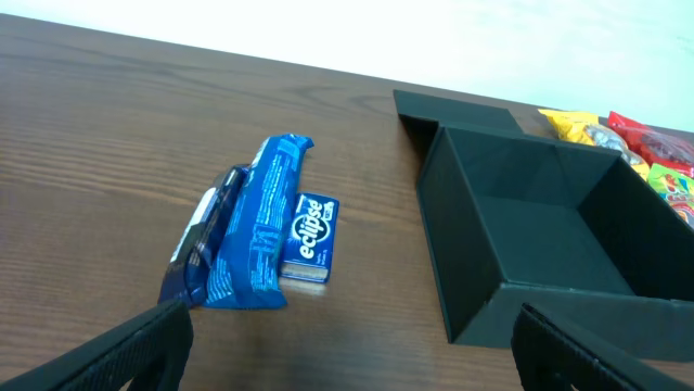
> Does the long blue wrapper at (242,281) appear somewhere other than right of the photo's centre?
[A] no [B] yes
B
> In the unaltered camera image, is the long blue wrapper to the right or left of the gripper?
[A] right [B] left
B
